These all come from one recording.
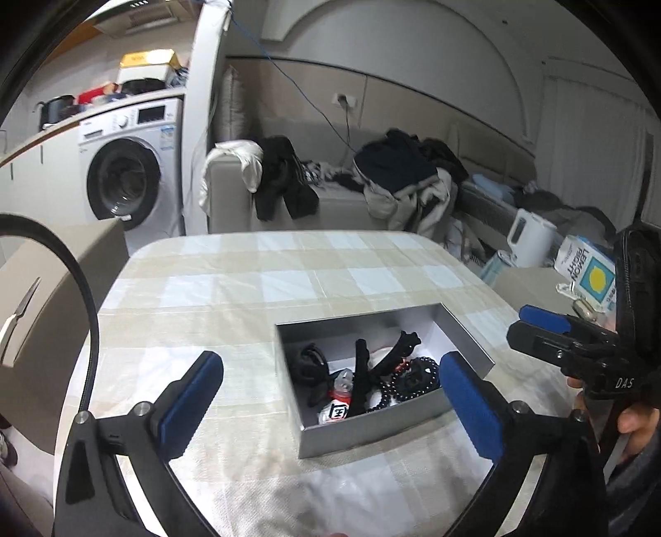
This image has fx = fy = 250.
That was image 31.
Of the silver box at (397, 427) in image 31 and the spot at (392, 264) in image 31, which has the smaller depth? the silver box at (397, 427) in image 31
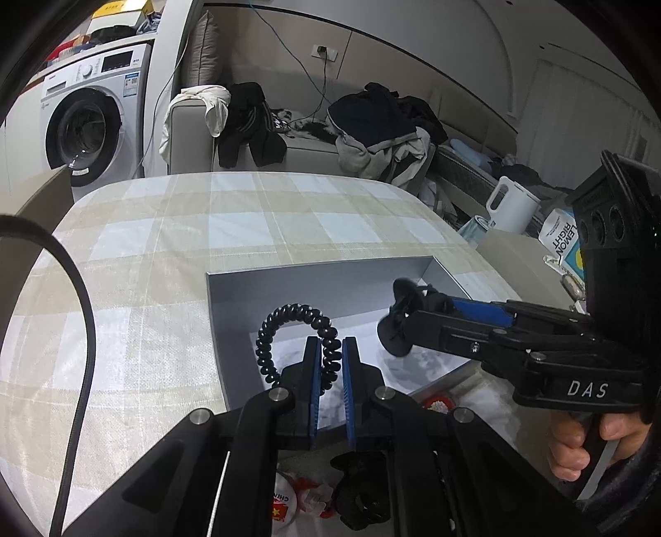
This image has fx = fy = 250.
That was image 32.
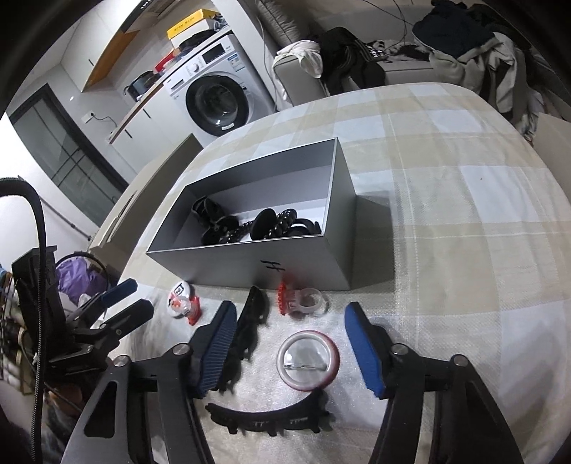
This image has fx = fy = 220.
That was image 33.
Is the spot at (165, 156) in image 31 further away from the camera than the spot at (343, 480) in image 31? yes
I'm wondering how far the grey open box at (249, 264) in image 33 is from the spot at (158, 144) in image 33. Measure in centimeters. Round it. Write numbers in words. two hundred six centimetres
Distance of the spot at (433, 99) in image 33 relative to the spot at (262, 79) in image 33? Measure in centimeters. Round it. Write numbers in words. one hundred fifteen centimetres
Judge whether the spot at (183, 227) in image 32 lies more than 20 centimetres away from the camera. yes
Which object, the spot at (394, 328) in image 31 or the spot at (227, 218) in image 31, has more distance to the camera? the spot at (227, 218) in image 31
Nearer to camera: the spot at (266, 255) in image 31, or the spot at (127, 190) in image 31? the spot at (266, 255) in image 31
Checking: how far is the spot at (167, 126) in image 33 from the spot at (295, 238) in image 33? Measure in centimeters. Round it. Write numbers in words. one hundred ninety centimetres
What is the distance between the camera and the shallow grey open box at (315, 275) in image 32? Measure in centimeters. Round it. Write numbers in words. seventeen centimetres
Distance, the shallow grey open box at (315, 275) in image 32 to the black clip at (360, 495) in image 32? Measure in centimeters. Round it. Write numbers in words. fourteen centimetres
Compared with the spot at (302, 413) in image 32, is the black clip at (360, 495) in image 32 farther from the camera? yes
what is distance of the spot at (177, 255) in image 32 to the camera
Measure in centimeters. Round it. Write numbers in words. twenty-two centimetres
